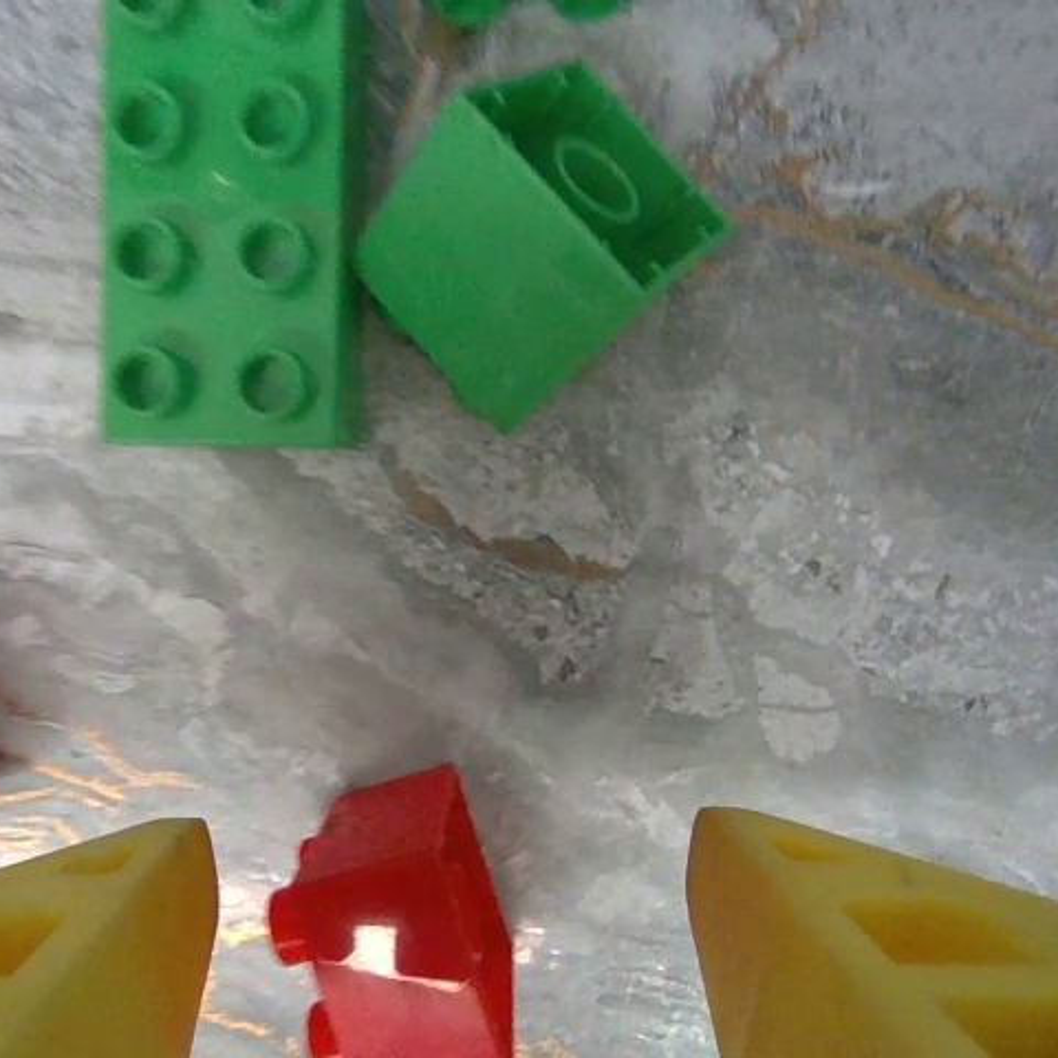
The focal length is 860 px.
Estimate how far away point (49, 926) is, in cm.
6.9
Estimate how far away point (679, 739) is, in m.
0.128
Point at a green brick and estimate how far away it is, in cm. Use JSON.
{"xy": [541, 219], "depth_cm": 9.9}
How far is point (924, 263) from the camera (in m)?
0.121
